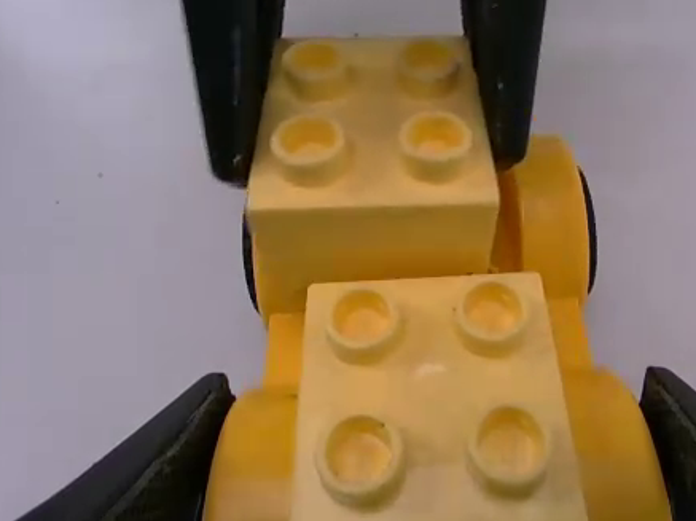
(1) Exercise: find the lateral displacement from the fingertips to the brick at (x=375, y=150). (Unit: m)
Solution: left by 0.009 meters
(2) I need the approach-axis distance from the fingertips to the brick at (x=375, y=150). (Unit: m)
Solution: 0.008 meters
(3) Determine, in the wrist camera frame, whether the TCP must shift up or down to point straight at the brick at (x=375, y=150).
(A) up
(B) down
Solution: A
